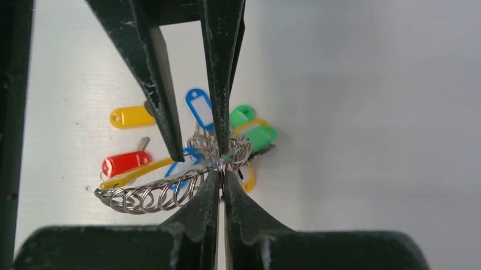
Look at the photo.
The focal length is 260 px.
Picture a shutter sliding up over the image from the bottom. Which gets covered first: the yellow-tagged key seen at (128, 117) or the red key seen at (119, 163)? the red key
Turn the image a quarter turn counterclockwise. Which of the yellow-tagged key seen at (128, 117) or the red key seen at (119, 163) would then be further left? the yellow-tagged key
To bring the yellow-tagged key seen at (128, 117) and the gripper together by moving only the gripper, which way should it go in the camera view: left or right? left
